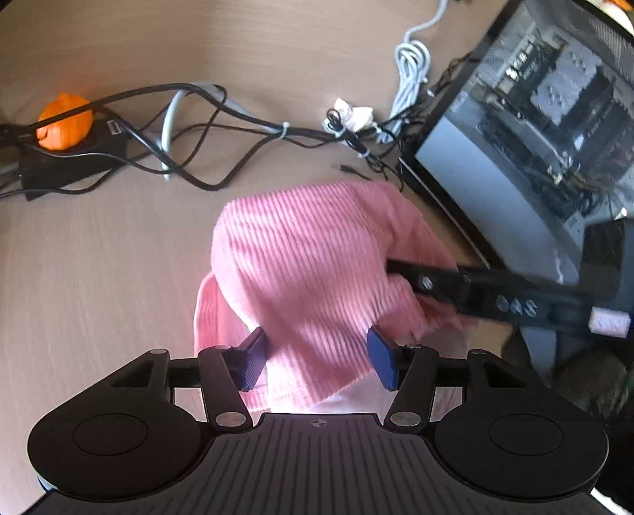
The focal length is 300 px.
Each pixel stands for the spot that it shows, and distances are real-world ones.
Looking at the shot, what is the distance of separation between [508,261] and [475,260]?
0.172 feet

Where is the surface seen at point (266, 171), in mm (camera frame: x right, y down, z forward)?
(-54, -96, 303)

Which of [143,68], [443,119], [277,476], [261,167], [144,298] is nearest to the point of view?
[277,476]

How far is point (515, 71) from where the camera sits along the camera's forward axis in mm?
261

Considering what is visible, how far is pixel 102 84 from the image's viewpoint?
18.9 centimetres

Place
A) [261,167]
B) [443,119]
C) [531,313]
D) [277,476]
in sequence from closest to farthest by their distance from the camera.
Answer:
1. [277,476]
2. [531,313]
3. [261,167]
4. [443,119]

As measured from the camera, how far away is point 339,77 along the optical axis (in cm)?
33.3

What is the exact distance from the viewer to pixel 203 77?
250 millimetres

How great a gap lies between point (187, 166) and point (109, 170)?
80 mm

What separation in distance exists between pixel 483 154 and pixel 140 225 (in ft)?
1.291

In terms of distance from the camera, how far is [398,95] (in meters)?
0.388

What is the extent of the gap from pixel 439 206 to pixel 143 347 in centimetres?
39.9

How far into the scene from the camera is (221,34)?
0.218 meters

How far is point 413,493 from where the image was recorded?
0.130 ft

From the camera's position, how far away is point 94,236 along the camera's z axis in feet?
0.596

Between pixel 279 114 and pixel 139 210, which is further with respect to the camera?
pixel 279 114

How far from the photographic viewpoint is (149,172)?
0.777ft

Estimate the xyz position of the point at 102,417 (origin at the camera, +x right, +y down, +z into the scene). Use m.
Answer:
(-0.052, 0.038, 0.051)

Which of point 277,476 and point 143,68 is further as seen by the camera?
point 143,68

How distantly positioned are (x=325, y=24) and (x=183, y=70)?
0.533 ft

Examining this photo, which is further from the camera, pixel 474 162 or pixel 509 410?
pixel 474 162

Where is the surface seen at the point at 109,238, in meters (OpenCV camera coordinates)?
(-0.158, -0.019, 0.188)

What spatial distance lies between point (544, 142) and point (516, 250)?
0.145 metres
